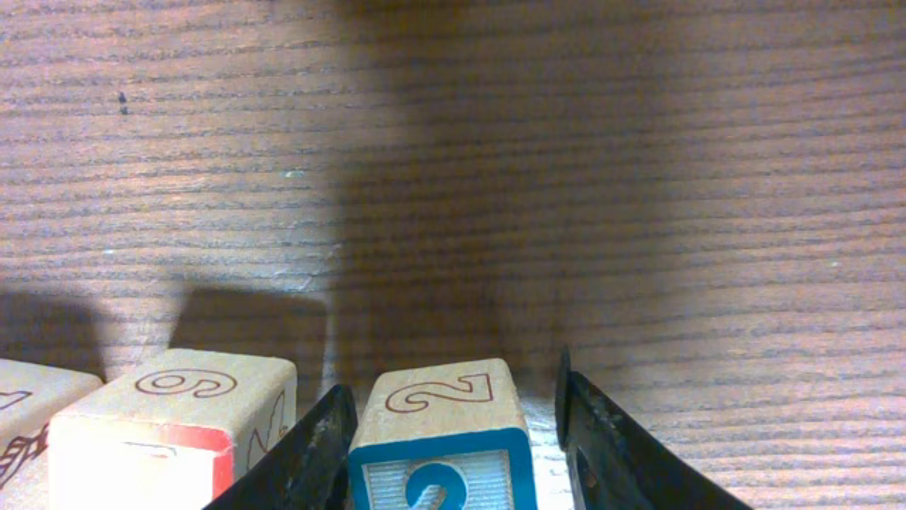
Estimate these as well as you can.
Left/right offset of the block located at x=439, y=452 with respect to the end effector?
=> 0.1 centimeters left
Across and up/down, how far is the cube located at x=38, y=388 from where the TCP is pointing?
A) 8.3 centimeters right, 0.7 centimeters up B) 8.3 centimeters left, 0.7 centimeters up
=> B
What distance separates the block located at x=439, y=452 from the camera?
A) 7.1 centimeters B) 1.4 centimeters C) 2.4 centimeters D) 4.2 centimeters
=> A
